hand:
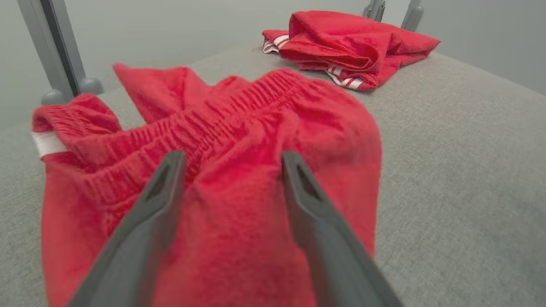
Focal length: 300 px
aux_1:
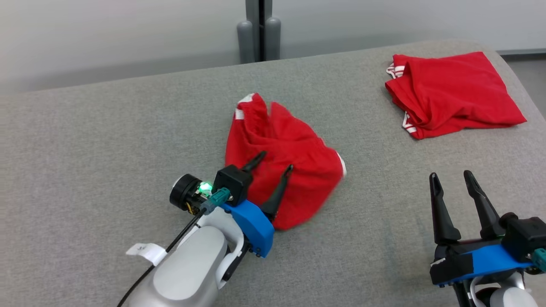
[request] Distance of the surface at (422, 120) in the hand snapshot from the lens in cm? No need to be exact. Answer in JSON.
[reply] {"result_cm": 32}
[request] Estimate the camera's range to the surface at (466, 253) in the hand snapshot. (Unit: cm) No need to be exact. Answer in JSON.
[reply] {"result_cm": 21}
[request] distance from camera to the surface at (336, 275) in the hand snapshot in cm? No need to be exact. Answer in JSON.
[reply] {"result_cm": 7}
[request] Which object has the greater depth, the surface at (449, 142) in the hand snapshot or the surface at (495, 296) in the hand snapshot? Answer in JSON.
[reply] {"result": "surface at (449, 142) in the hand snapshot"}
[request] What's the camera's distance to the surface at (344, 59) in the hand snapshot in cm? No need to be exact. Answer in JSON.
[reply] {"result_cm": 35}
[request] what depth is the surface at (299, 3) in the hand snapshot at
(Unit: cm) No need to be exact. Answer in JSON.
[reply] {"result_cm": 79}
